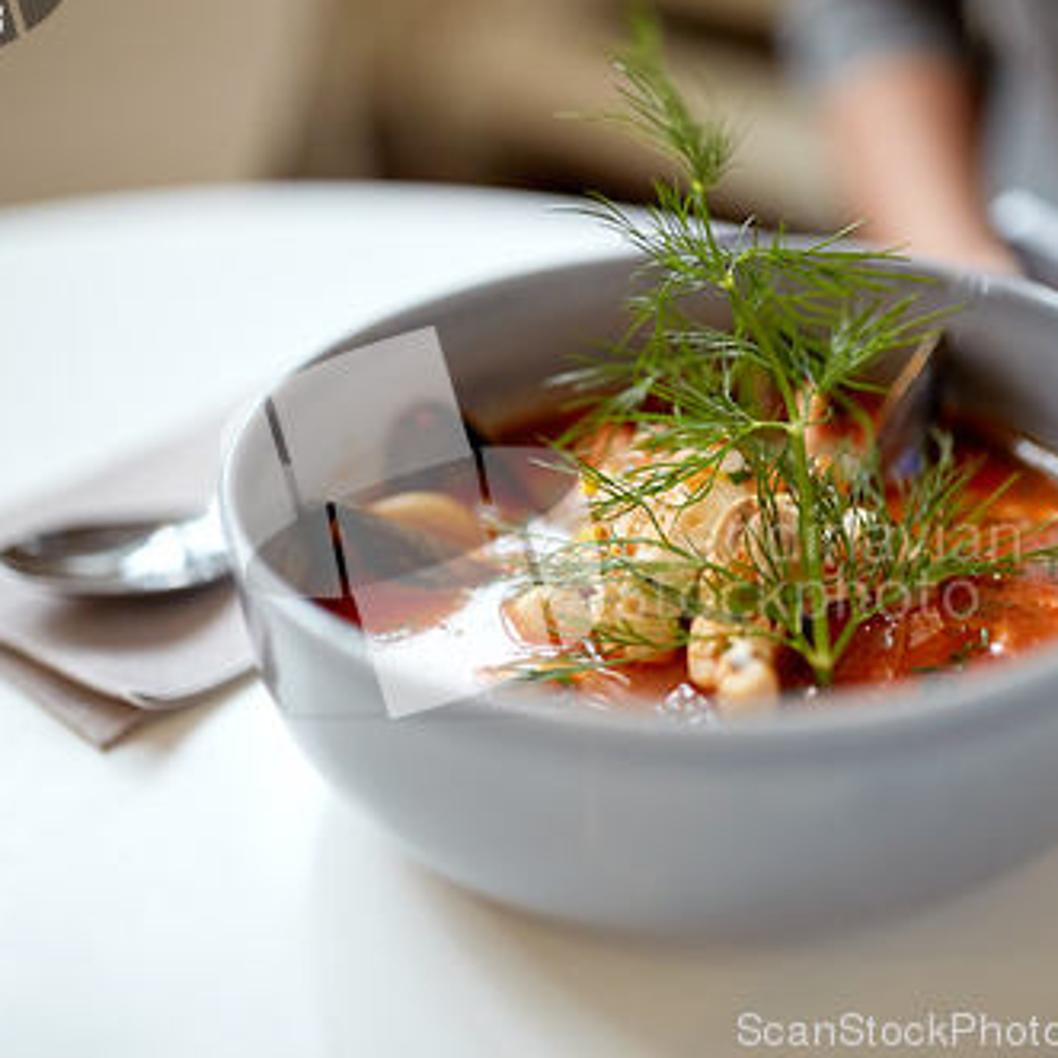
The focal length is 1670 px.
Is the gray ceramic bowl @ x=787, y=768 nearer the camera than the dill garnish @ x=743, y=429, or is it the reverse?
The gray ceramic bowl

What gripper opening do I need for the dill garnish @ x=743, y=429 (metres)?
0.071 m

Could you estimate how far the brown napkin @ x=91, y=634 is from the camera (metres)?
0.351 m

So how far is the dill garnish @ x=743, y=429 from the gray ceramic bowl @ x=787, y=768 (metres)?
0.080 m

